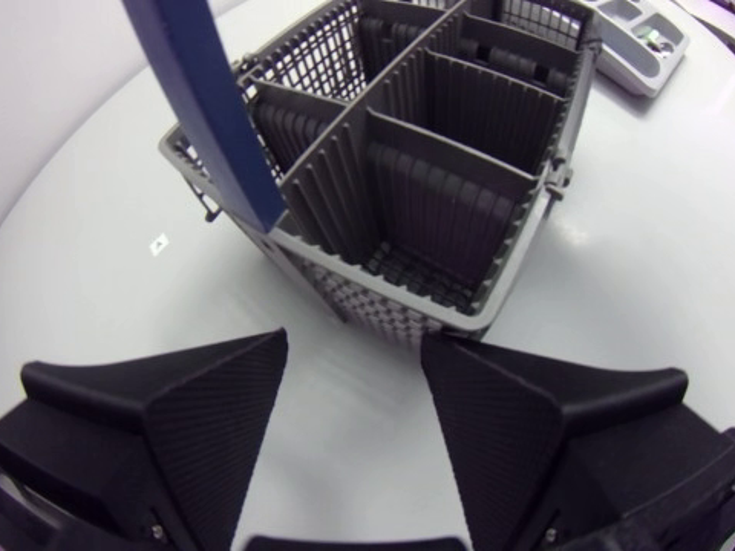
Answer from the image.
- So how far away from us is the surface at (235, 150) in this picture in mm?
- ~73 mm
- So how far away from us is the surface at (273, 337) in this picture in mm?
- ~98 mm
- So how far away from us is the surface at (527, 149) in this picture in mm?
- ~166 mm
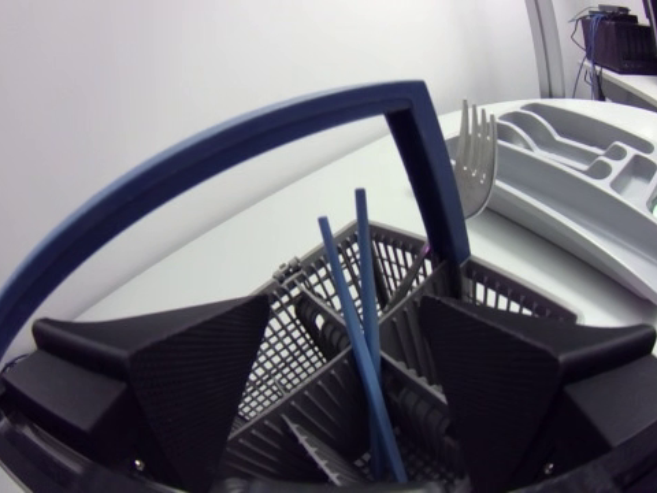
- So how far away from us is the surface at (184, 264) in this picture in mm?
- ~497 mm
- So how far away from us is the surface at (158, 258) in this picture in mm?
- ~563 mm
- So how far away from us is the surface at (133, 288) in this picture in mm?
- ~500 mm
